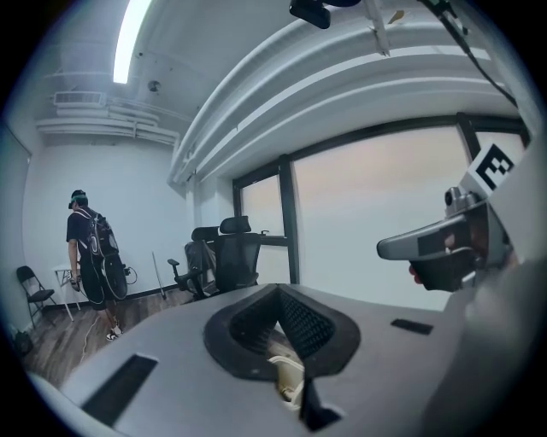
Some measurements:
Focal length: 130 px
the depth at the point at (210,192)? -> About 1.81 meters.
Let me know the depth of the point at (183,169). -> About 1.71 meters.
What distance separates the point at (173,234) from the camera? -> About 2.06 meters.
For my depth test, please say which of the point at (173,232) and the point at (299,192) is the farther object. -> The point at (173,232).
